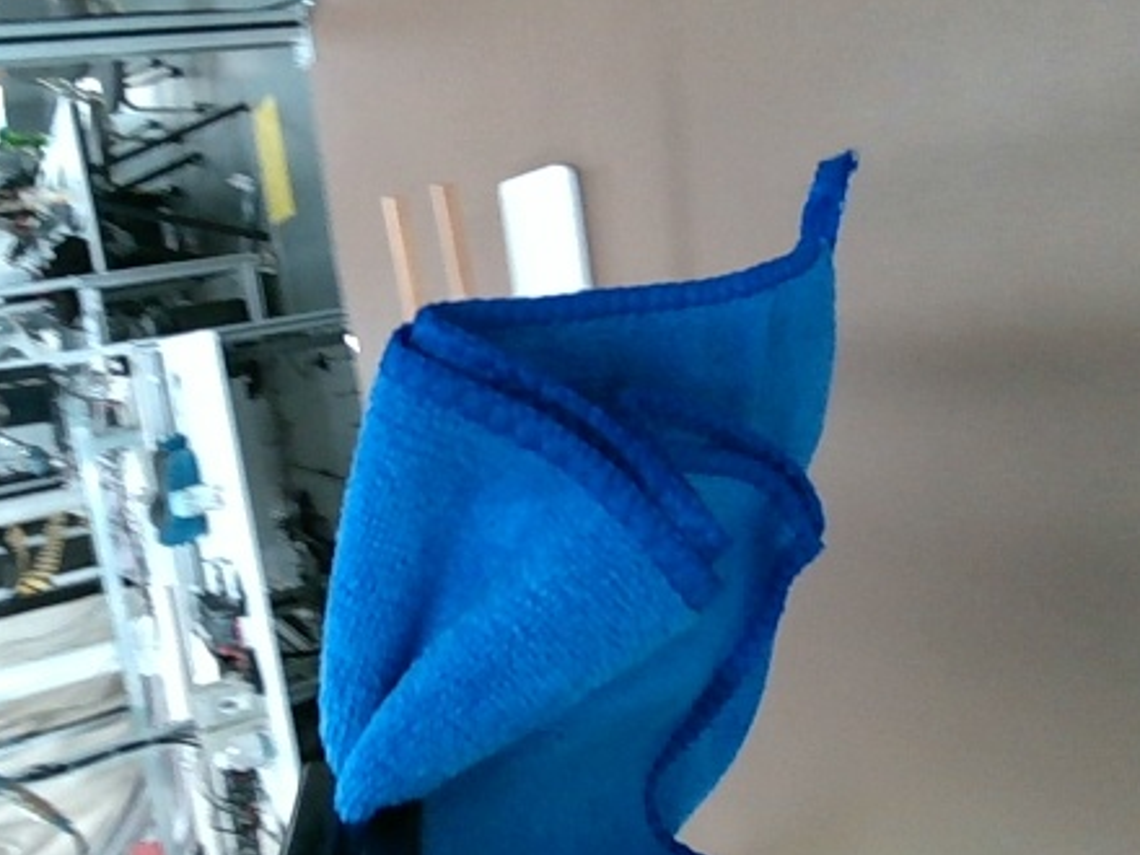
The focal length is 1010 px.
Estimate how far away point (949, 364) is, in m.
0.547
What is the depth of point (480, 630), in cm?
14.0
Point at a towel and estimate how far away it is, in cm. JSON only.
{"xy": [581, 522], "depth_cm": 13.8}
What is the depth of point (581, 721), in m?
0.152
